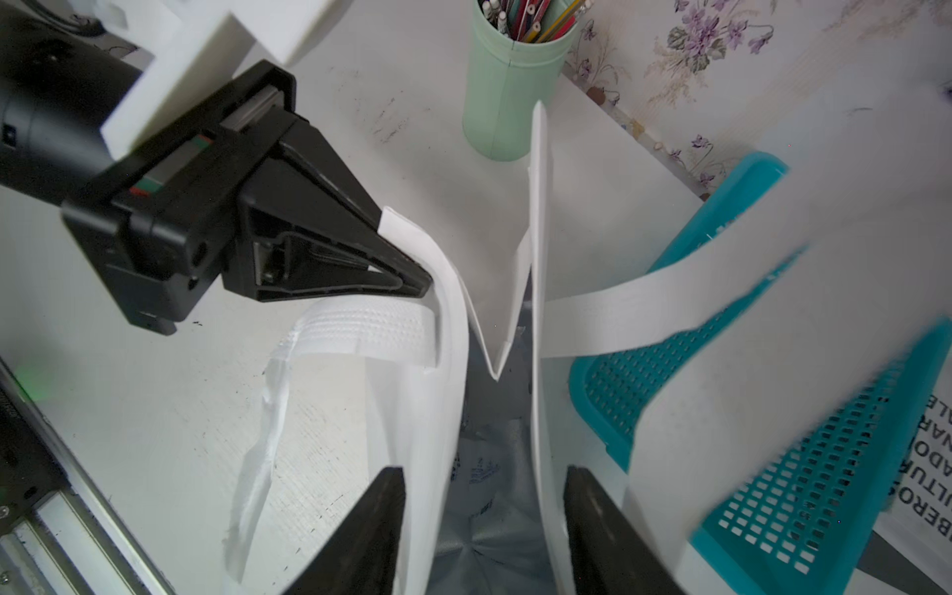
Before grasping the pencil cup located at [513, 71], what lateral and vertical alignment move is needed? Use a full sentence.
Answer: In the plane at right angles to the fingers, the tool must move to align with the pencil cup located at [513, 71] by 3 centimeters right and 12 centimeters up.
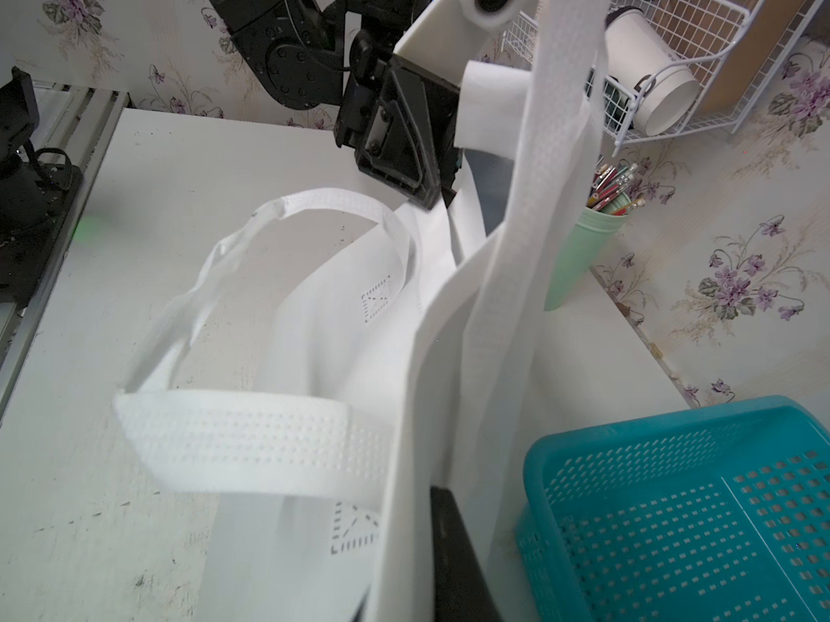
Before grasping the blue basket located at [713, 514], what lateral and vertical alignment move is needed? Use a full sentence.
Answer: In the plane at right angles to the fingers, the tool must move to align with the blue basket located at [713, 514] by 31 centimeters right and 26 centimeters down.
